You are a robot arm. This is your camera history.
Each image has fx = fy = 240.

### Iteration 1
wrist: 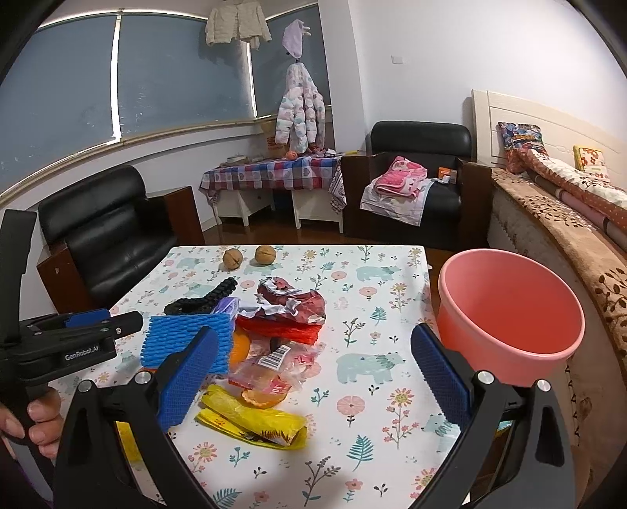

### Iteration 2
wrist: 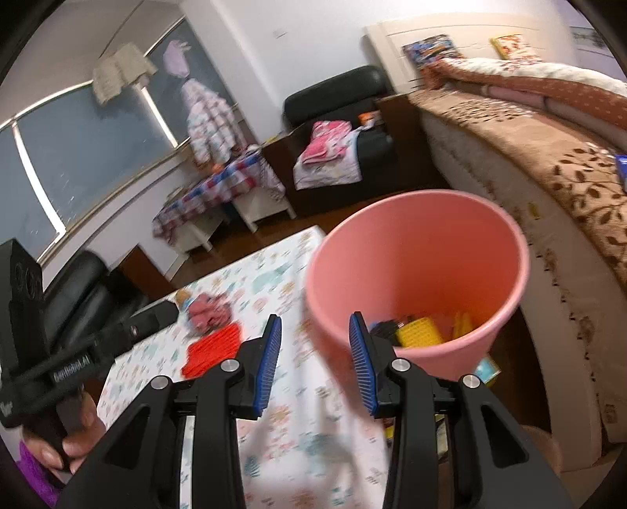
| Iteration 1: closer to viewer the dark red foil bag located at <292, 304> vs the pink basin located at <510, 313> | the dark red foil bag |
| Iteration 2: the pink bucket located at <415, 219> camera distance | 29.8 cm |
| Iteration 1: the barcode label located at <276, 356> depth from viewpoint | 17.8 cm |
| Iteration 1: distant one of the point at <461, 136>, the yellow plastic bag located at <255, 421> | the point at <461, 136> |
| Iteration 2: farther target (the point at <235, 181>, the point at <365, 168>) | the point at <235, 181> |
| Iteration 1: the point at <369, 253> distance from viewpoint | 39.6 cm |
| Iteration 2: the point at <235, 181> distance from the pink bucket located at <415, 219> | 144.3 cm |
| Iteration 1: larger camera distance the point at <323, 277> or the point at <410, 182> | the point at <410, 182> |
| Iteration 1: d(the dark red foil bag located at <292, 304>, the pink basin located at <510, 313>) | 35.8 cm |
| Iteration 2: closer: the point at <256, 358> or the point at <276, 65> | the point at <256, 358> |
